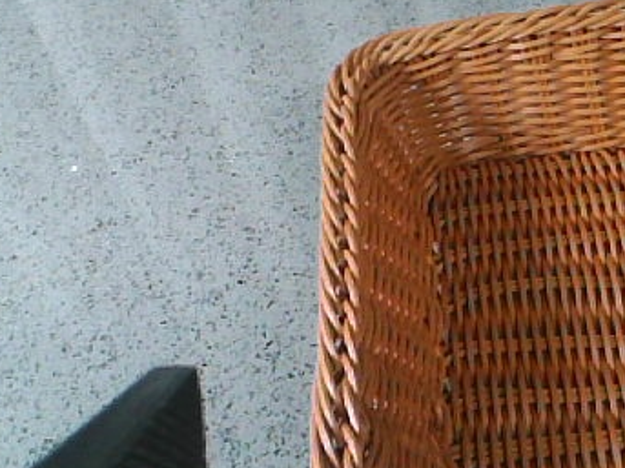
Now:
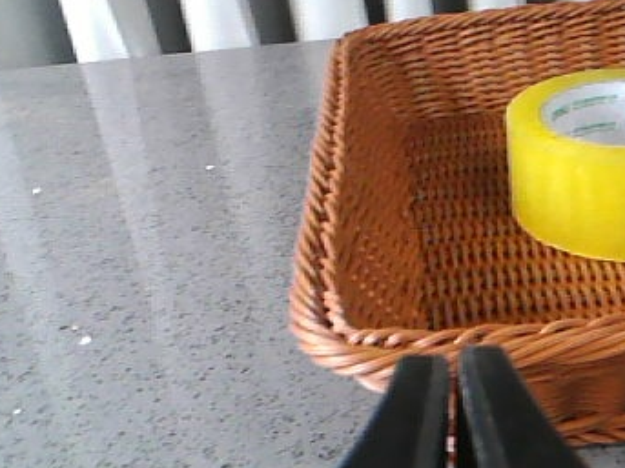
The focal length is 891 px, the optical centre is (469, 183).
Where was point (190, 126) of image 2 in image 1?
[148, 121]
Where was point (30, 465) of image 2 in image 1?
out of view
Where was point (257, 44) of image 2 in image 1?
out of view
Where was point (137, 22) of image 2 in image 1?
out of view
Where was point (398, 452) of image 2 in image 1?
on the gripper
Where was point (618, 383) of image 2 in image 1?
out of view
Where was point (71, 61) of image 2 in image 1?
out of view
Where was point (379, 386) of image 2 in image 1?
out of view
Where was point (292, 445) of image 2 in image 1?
out of view
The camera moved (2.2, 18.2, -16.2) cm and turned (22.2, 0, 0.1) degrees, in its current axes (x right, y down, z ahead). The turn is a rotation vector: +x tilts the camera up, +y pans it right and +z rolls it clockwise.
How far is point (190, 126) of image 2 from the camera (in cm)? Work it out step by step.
In image 1: (148, 121)
Lens distortion: small
Without the rotation = (148, 121) rotated by (-22.2, 0, -0.1) degrees = (132, 477)
Parallax in y = 477 - 126 = 351 px
Pixels from centre = 477 - 183 = 294 px
Depth = (focal length * move down - pixels from centre * move ahead) / parallax = (891 * 18.2 - 294 * (-16.2)) / 351 = (16216.2 - (-4762.8)) / 351 = 20979 / 351 = 59.8 cm
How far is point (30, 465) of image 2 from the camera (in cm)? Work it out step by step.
In image 1: out of view, so can't triangulate
Depth ≈ 31.8 cm
